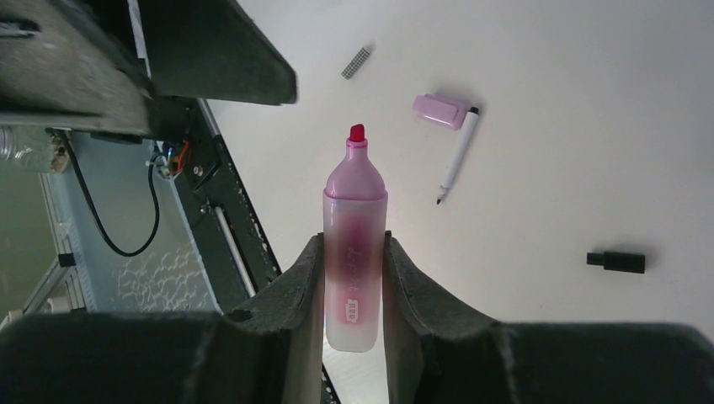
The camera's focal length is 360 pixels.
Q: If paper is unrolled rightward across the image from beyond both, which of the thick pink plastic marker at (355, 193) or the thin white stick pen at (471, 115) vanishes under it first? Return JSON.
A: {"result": "the thick pink plastic marker"}
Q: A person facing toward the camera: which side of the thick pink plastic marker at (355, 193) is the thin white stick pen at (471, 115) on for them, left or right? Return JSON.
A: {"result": "left"}
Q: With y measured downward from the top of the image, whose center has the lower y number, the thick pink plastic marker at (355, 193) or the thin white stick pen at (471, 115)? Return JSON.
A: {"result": "the thin white stick pen"}
